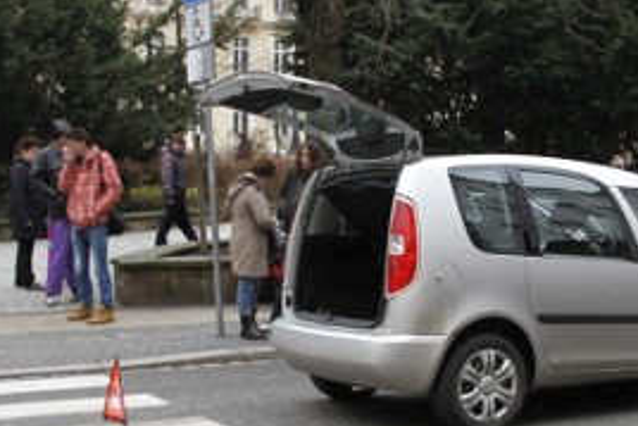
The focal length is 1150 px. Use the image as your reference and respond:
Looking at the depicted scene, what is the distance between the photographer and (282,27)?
20.1 meters

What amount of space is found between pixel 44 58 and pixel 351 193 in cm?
1518

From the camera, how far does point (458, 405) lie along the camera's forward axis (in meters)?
6.87

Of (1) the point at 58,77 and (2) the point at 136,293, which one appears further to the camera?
(1) the point at 58,77

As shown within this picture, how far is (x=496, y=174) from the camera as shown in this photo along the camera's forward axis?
7.21 metres

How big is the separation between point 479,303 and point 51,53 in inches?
655

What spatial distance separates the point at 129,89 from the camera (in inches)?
965

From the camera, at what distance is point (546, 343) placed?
23.4 feet

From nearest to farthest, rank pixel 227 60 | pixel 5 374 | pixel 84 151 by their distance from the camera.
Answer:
pixel 5 374, pixel 84 151, pixel 227 60

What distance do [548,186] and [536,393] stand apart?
5.89 feet

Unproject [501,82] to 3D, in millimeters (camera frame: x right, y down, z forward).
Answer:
(2923, -2100, 18309)

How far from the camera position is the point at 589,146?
62.3 ft

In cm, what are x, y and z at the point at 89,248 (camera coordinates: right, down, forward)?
(-237, 38, 1230)

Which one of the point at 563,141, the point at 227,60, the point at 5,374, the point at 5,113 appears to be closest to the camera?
the point at 5,374

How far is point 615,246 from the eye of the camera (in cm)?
751

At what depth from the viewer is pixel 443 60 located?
18243 millimetres

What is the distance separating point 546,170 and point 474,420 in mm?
1722

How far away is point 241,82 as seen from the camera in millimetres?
9651

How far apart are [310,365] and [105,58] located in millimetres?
18550

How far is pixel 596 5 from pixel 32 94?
10.7 metres

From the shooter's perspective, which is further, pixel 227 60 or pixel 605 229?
pixel 227 60

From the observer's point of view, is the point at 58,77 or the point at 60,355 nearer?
the point at 60,355

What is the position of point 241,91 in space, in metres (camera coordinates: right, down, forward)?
(-0.64, -1.02, 9.85)
